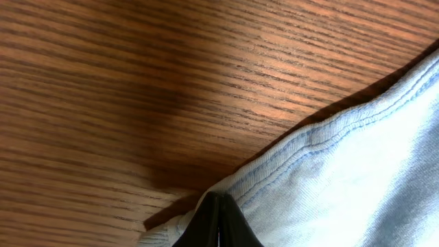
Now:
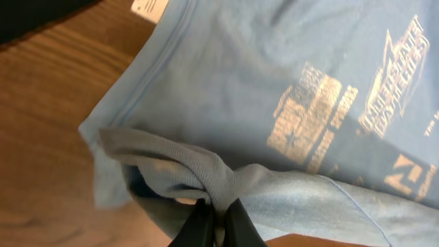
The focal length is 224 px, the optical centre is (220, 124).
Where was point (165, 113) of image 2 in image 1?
out of view
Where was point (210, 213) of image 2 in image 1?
on the gripper
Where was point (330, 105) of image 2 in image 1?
out of view
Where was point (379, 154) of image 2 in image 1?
out of view
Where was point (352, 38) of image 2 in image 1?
out of view
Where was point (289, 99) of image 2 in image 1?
out of view
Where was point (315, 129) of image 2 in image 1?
out of view
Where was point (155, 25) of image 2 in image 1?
out of view
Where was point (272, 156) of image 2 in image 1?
out of view
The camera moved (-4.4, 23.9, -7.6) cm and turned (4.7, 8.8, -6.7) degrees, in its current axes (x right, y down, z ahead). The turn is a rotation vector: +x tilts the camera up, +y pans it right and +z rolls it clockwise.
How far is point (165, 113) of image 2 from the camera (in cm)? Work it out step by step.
In image 1: out of view, so can't triangulate
Estimated depth ≈ 19.5 cm
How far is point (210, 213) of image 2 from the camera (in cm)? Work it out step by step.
In image 1: it moves with the camera, so can't triangulate
Estimated depth ≈ 7.4 cm
